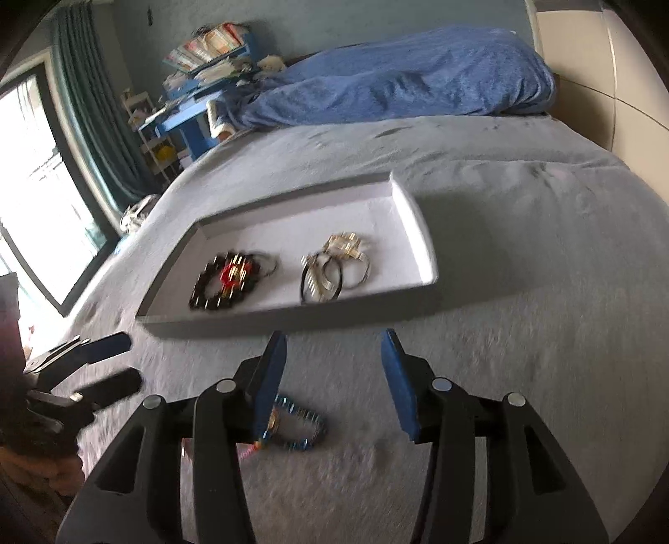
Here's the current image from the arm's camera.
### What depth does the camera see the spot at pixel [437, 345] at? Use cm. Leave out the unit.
16.6

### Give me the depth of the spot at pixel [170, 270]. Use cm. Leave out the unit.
28.4

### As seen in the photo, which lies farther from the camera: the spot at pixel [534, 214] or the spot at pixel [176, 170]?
spot at pixel [176, 170]

